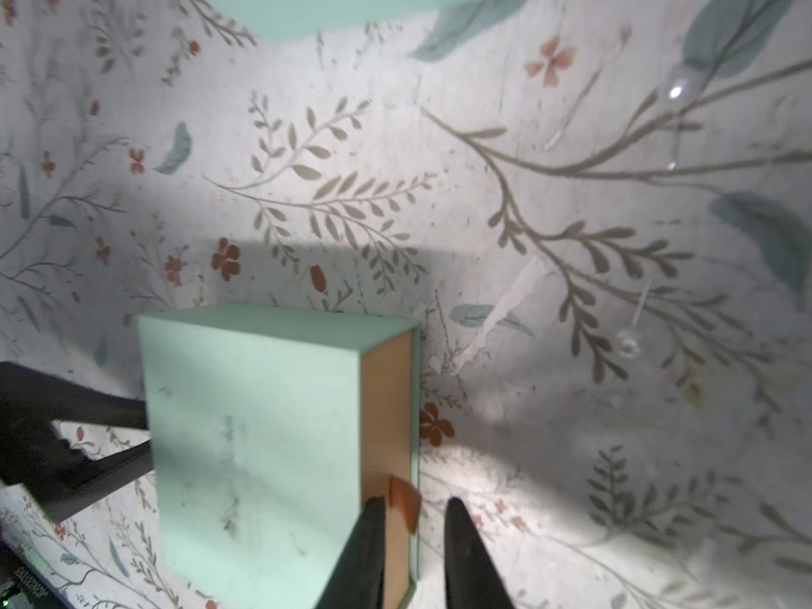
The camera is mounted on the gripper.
- finger alignment to the box near (257, 449) (centimeters; positive means right and up): -4.7, 1.0
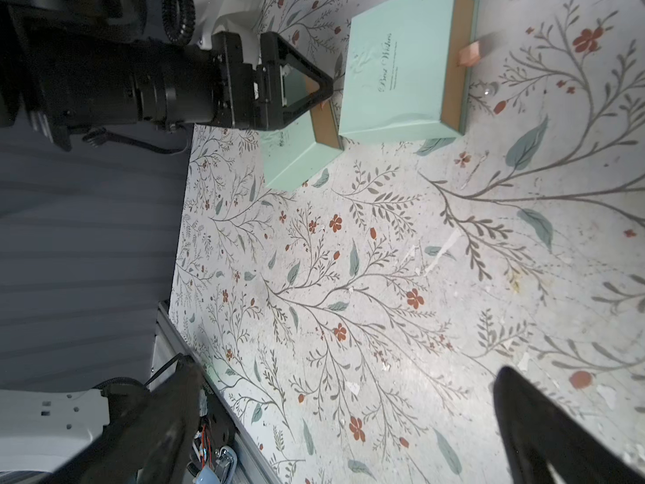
- finger alignment to the earrings near (488, 89) (centimeters; count right and up as positive): 8.9, 7.0
